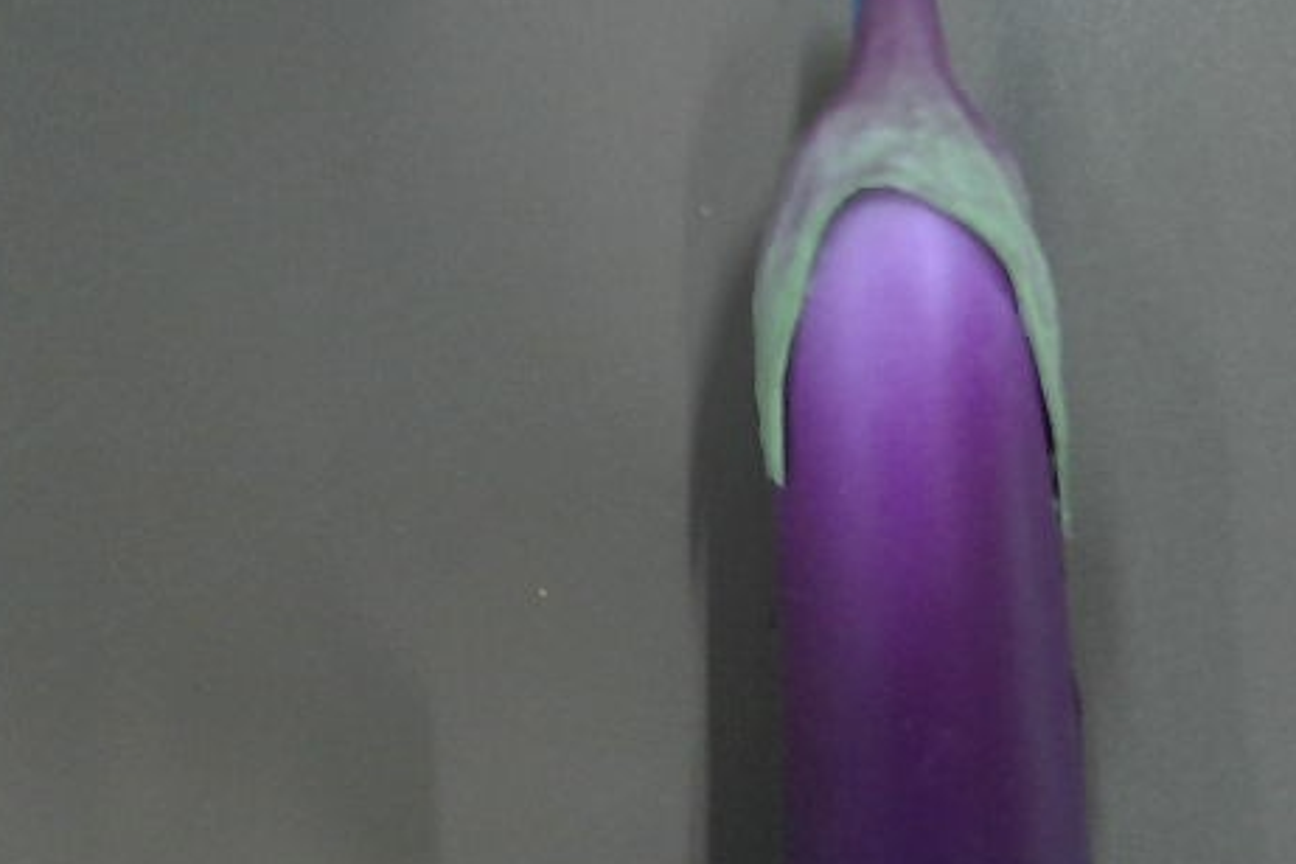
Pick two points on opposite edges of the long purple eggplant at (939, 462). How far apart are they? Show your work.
Physical size ≈ 3.7 cm
Endpoints: (770, 469), (1061, 457)
Apparent size = √((1061 - 770)² + (469 - 457)²) = 291 px
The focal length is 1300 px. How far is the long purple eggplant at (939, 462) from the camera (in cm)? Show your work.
Distance = focal length × physical size / apparent size = 1300 × 3.7 / 291 = 16.5 cm
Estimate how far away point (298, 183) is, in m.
0.18
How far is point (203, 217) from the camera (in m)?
0.18
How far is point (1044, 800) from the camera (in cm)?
15.0
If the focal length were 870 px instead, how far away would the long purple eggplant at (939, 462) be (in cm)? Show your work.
Distance = focal length × physical size / apparent size = 870 × 3.7 / 291 = 11.1 cm
